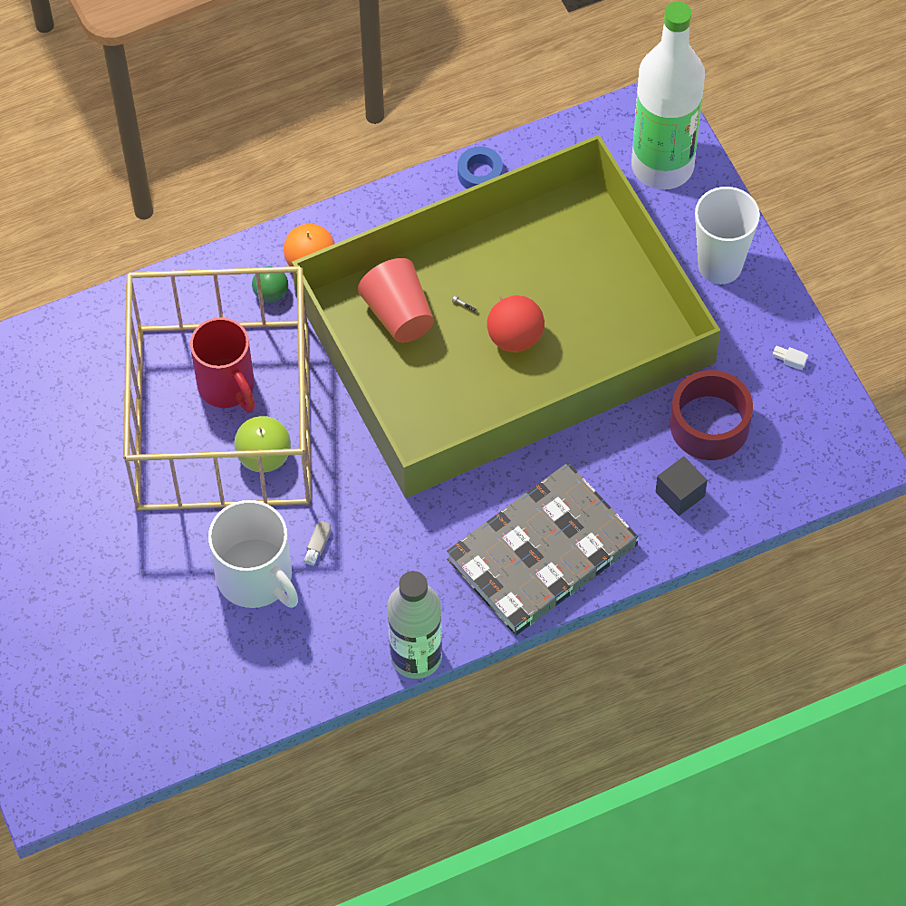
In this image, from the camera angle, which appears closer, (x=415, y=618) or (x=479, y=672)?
(x=415, y=618)

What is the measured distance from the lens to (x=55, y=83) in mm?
4424

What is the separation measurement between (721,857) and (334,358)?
0.721 metres

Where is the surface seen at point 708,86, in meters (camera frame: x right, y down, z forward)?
(0.388, -0.555, 4.413)

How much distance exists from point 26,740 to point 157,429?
0.404 meters

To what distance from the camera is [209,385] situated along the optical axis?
331.8cm

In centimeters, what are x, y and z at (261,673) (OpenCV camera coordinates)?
(-21.1, 24.3, 320.1)

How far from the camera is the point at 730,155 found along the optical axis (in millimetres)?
4354

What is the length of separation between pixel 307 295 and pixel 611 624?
0.851m

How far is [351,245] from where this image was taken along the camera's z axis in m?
3.386

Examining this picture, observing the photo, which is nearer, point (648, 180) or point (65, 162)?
point (648, 180)

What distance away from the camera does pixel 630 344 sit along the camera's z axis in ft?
11.127

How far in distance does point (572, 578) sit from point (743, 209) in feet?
1.616

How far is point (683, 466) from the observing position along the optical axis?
327.4 cm

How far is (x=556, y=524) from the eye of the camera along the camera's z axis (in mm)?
3260

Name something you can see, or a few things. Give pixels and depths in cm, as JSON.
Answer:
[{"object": "mug", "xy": [223, 363], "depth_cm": 338.2}, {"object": "book", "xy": [542, 548], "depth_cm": 324.6}]

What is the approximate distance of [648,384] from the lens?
10.980 feet

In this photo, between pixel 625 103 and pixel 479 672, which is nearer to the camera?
pixel 625 103
